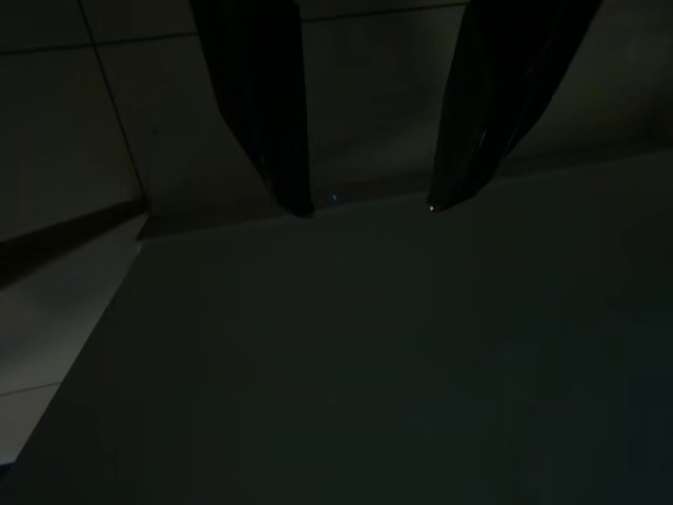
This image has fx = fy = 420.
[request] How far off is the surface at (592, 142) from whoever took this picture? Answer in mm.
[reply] 827 mm
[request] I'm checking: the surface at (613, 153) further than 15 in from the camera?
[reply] yep
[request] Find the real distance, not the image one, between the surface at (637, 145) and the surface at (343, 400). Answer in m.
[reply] 0.850 m
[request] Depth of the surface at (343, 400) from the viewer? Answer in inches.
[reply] 13.0 in
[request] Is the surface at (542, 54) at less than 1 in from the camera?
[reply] nope
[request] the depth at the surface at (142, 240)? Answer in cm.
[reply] 66.2 cm
